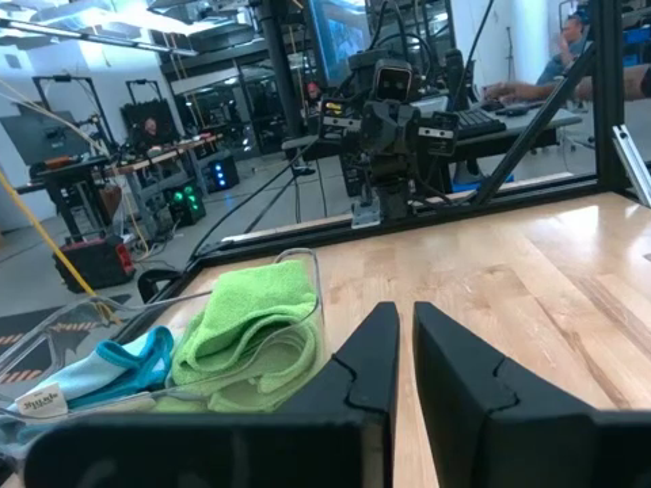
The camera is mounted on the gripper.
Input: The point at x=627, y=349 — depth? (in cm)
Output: ~34.2 cm
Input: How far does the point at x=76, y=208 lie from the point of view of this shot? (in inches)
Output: ~154.0 in
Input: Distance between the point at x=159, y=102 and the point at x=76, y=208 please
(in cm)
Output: ~146.7 cm
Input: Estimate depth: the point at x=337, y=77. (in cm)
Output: ~117.8 cm
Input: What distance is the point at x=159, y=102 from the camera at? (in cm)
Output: ~471.5 cm
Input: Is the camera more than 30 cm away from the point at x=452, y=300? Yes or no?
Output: yes
